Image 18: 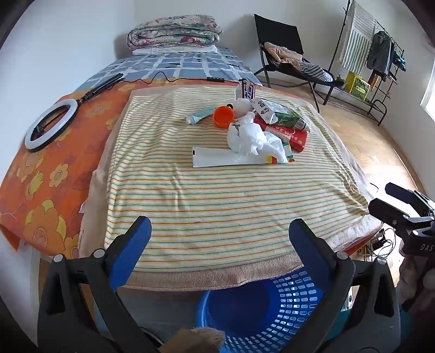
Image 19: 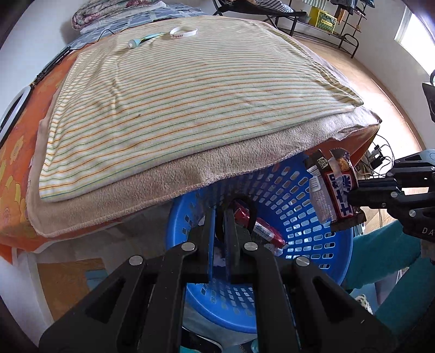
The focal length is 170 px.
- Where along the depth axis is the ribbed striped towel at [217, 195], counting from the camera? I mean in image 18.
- The depth is 0.251 m.
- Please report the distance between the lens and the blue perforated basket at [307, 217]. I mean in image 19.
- 0.271 m from the camera.
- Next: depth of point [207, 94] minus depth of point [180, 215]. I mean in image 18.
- by 0.225 m
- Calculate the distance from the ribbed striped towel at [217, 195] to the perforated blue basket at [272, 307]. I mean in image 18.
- I get 0.419 m.
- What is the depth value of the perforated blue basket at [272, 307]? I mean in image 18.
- 0.358 m from the camera.
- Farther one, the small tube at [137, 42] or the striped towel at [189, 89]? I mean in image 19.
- The small tube, I'd say.
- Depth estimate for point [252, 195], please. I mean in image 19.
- About 0.362 m from the camera.
